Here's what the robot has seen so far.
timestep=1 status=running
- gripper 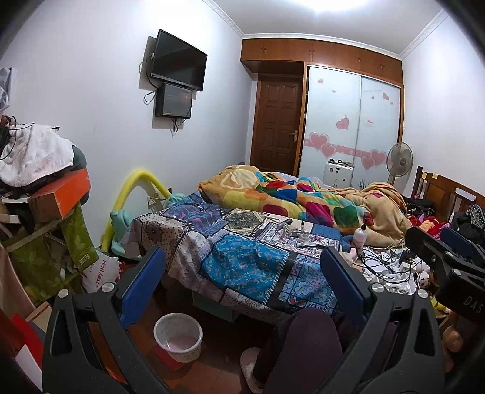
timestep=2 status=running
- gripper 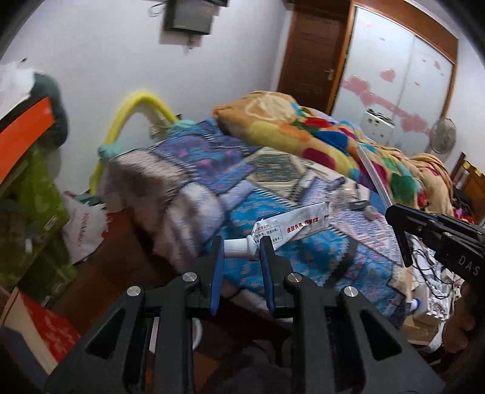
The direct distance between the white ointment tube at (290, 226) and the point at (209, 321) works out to 64.2 centimeters.
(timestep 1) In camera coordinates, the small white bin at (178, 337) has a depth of 61.7 centimeters.
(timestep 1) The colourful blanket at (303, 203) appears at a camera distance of 97.6 centimeters.
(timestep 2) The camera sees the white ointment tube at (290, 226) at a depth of 14.0 centimeters.
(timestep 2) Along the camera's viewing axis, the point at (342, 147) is 66.0 centimeters out.
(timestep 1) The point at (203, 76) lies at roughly 159.1 centimeters from the camera.
